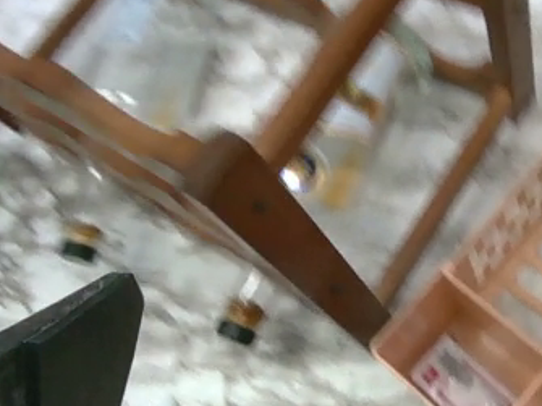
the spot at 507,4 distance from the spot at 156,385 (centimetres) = 36.7
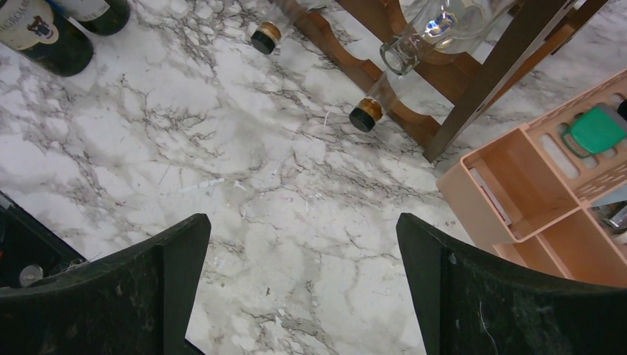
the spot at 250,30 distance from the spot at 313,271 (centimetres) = 33.0
